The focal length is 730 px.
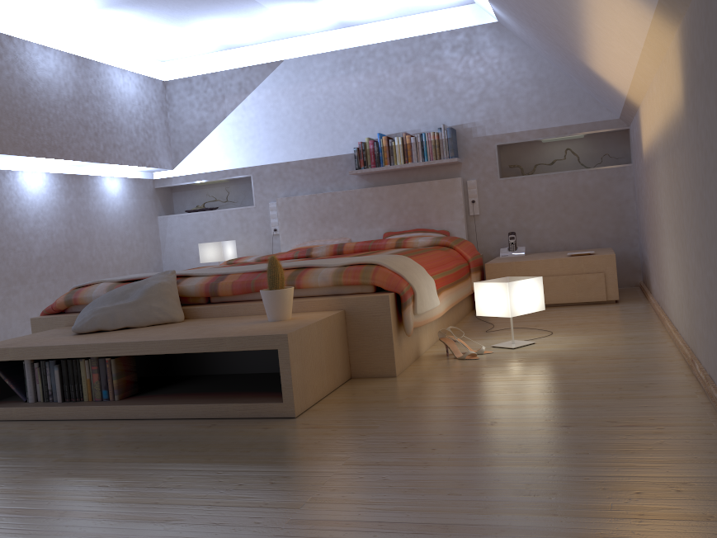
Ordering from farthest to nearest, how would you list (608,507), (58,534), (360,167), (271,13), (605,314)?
1. (360,167)
2. (271,13)
3. (605,314)
4. (58,534)
5. (608,507)

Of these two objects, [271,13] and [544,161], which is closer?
[271,13]

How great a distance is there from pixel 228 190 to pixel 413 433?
510 cm

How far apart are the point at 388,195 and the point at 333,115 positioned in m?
0.88

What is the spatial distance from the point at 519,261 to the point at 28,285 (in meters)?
3.51

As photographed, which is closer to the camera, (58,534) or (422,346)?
(58,534)

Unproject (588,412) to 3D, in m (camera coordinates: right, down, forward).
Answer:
(0.73, 0.46, 2.35)

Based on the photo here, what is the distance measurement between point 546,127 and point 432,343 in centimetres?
267

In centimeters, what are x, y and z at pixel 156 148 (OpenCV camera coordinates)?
(-183, -109, 659)

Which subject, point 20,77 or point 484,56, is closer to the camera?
point 20,77

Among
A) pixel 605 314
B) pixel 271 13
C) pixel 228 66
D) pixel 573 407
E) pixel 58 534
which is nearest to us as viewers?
pixel 58 534

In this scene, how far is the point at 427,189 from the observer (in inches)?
238

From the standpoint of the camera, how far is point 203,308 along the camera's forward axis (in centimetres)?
344

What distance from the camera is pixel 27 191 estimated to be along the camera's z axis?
534 cm

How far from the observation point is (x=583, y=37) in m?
3.88

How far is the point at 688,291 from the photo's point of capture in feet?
9.42

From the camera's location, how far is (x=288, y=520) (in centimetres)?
170

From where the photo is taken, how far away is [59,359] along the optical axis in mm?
3058

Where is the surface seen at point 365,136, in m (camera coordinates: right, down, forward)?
(0.06, -1.14, 6.26)

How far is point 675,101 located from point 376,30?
3807mm

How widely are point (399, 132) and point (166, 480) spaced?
4.55 metres

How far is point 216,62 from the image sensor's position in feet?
21.7

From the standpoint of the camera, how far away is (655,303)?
437 cm
